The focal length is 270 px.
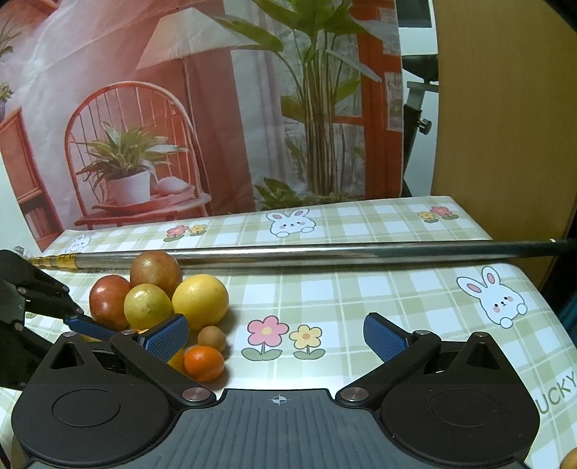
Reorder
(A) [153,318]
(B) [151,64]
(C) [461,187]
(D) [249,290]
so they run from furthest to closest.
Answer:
(B) [151,64] → (C) [461,187] → (D) [249,290] → (A) [153,318]

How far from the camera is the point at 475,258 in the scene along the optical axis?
0.284 meters

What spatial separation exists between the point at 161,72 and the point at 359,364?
0.656 metres

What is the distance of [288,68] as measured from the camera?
0.486 metres

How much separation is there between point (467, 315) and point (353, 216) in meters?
0.244

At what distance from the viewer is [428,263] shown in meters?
0.302

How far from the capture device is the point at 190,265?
0.345 m

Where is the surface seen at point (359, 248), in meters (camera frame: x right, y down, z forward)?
(0.098, -0.004, 0.308)

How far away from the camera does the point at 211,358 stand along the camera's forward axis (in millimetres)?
211

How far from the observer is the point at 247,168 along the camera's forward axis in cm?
62.7

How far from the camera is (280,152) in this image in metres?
0.603

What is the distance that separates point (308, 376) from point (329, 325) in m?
0.059

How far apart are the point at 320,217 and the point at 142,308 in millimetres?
308

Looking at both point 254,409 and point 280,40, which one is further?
point 280,40

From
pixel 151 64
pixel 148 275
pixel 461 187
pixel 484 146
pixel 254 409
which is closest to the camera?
pixel 254 409

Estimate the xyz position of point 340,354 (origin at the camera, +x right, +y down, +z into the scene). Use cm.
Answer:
(5.9, 9.2, 22.7)

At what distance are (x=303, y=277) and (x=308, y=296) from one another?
32 millimetres

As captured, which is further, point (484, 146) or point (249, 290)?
point (484, 146)

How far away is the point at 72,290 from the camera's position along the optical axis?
345 millimetres

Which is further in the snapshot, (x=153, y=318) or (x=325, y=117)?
(x=325, y=117)

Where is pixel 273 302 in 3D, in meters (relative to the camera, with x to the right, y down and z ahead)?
(-0.003, 0.055, 0.292)

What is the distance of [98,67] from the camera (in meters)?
0.432

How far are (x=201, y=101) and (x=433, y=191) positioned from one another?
21.42 inches
